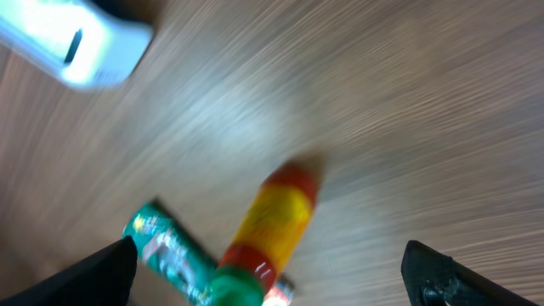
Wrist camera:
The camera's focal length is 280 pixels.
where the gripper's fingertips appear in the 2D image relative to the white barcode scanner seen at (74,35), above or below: below
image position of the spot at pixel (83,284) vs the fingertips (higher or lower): lower
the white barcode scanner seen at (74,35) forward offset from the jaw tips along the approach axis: 20 centimeters
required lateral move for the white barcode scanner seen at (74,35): left
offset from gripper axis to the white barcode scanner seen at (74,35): 18 centimeters left, 6 centimeters up
